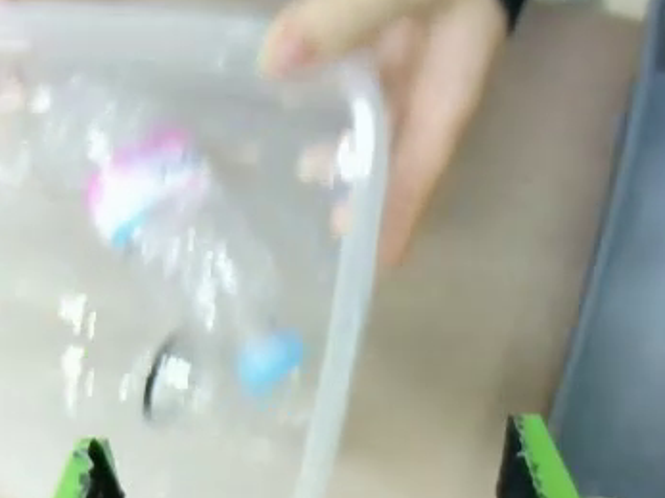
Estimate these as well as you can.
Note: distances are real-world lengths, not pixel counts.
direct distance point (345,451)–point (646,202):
23.9 centimeters
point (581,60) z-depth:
40.2 centimeters
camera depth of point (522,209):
40.6 centimeters
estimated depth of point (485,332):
40.7 centimeters
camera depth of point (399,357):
41.9 centimeters
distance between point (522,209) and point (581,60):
10.2 centimeters
